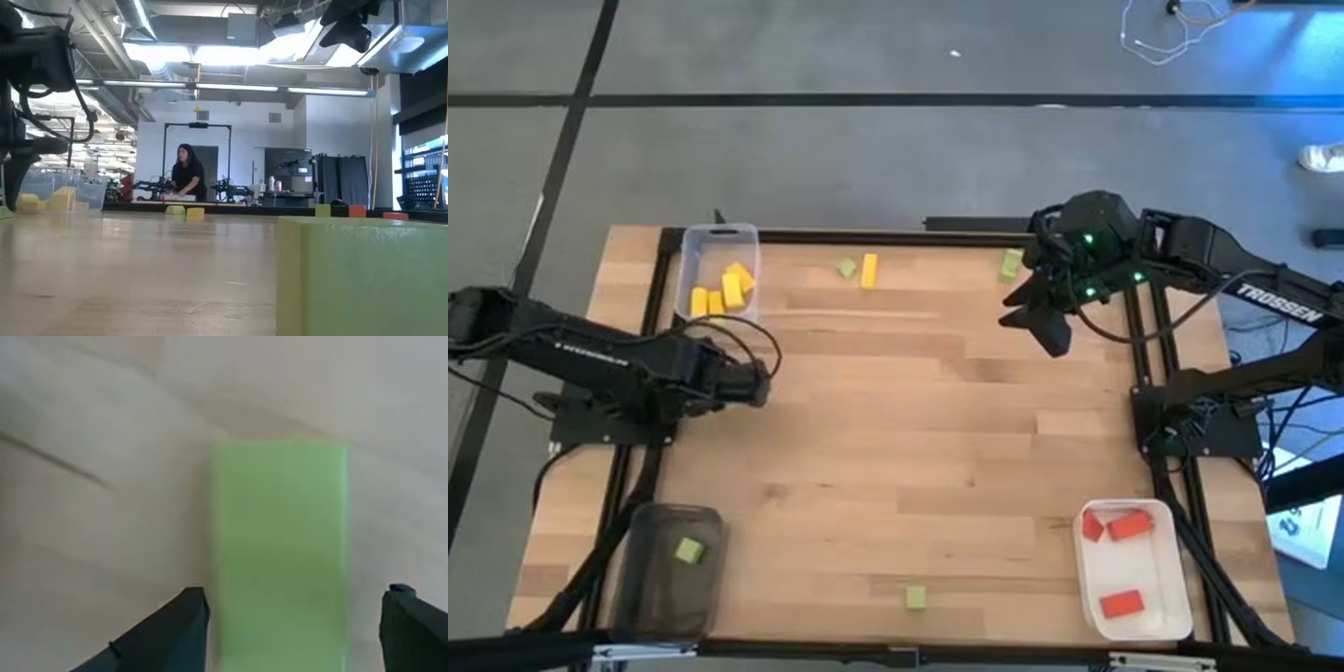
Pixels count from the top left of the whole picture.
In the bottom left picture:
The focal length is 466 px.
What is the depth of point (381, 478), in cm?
11.1
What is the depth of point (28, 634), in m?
0.107
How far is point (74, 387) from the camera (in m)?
0.099
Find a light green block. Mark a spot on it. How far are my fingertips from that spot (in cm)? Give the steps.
Where the fingertips would meet: at (284, 611), depth ~ 11.0 cm
Light green block: at (279, 571), depth ~ 10.3 cm
Ahead = object depth - fingertip depth = 10.3 - 11.0 = -0.7 cm
Right of the fingertips ~ -0.2 cm
Down from the fingertips ~ -1.0 cm
Distance = sqrt(ahead**2 + right**2 + down**2) = sqrt((-0.7)**2 + (-0.2)**2 + (-1.0)**2) = 1.2 cm
